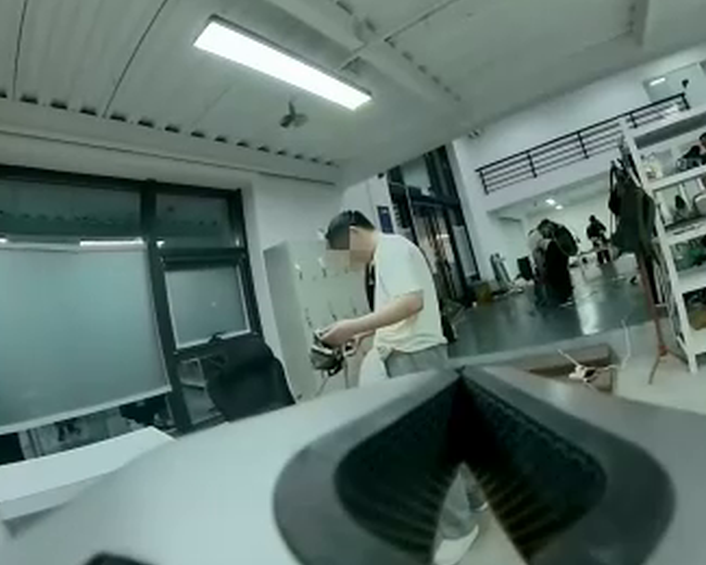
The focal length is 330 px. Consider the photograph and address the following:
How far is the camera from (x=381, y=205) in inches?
196.66

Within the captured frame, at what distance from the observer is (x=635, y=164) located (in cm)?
170.7

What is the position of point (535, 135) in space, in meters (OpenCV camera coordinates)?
(3.254, -2.654, 4.915)

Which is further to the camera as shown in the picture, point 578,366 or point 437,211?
point 437,211

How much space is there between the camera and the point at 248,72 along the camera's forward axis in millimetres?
2170

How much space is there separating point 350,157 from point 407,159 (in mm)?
851

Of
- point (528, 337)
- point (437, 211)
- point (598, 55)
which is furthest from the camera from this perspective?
point (437, 211)

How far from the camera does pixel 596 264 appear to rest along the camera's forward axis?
16.892 feet

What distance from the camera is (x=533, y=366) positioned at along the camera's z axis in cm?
297.2

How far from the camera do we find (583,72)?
6.821 feet

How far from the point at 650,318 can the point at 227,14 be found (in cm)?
419.8

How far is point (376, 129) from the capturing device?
3.417 meters

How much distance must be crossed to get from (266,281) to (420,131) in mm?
2294

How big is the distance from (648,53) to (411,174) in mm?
4171

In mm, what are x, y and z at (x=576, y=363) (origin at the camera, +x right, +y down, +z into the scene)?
(1875, 814, 2450)

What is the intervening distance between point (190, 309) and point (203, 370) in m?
0.561

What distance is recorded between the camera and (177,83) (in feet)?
7.026

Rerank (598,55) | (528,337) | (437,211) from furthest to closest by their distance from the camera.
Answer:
(437,211) → (528,337) → (598,55)

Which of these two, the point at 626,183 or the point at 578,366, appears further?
the point at 578,366

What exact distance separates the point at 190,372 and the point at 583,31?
15.227 feet

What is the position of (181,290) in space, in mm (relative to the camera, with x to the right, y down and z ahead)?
(-1612, 112, 3169)

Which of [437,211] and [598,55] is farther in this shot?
[437,211]

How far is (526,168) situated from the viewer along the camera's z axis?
16.926 ft
